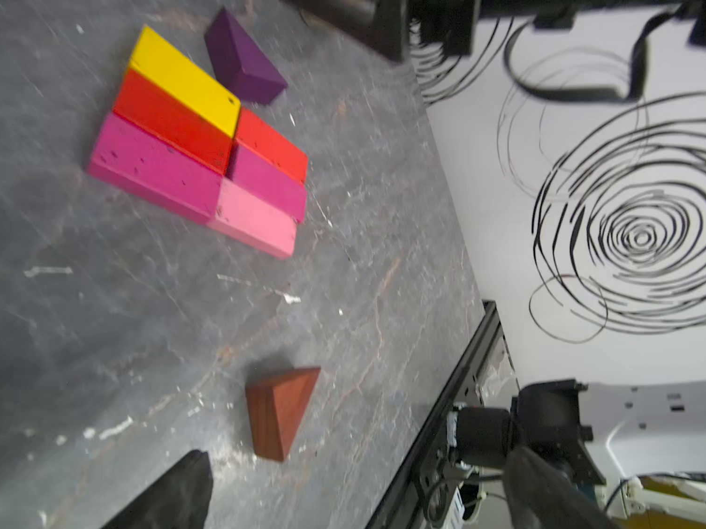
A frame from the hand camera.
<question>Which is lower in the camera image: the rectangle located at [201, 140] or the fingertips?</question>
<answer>The fingertips</answer>
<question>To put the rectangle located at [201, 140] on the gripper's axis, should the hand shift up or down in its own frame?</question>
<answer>Up</answer>
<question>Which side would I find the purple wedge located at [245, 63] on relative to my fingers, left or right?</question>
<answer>Left</answer>
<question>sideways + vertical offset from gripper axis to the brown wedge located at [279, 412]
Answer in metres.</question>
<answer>Left: 0.044 metres, then down: 0.057 metres</answer>
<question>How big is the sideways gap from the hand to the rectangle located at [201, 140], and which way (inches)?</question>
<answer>Left: 3.7 inches</answer>
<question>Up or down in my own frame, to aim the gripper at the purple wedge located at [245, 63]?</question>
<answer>Up</answer>
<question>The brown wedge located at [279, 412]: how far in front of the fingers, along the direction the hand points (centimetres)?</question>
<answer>7.0 centimetres</answer>
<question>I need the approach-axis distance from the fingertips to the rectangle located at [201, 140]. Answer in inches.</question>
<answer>5.7 inches</answer>
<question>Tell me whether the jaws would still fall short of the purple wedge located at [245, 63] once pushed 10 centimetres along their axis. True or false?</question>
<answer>True</answer>
